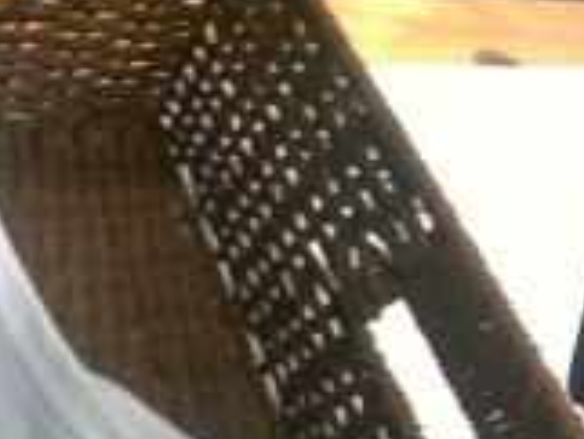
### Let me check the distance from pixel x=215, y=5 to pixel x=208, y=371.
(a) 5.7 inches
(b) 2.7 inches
a

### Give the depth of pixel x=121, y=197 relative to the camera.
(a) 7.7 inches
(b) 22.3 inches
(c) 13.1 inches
c

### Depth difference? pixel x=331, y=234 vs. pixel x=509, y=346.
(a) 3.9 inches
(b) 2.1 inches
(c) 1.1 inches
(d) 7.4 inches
b

